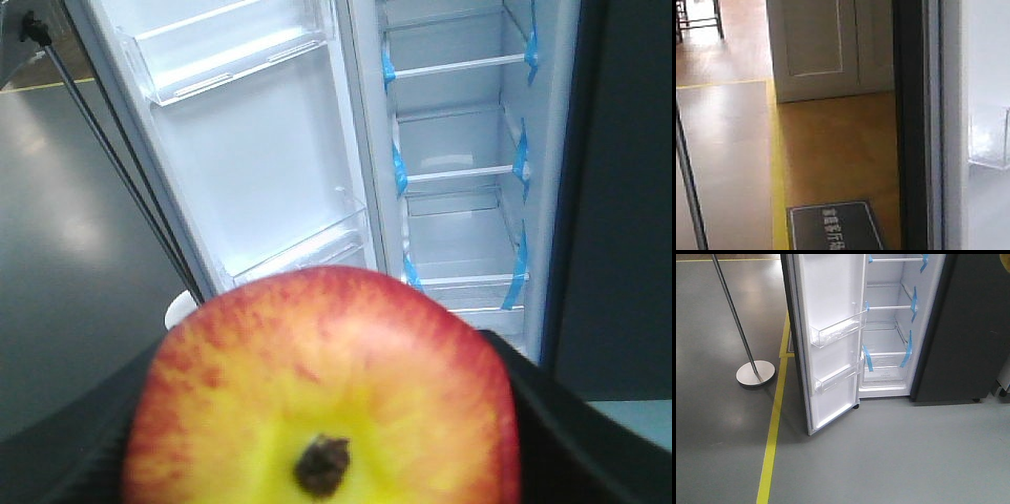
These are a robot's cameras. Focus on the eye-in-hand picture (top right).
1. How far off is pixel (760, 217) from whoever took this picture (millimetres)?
2190 mm.
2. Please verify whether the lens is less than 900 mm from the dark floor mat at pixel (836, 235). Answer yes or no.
No.
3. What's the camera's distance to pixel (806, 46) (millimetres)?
3392 mm.
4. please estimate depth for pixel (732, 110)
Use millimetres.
3352 mm.
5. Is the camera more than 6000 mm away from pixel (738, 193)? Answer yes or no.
No.
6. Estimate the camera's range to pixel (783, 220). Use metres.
2.159 m.
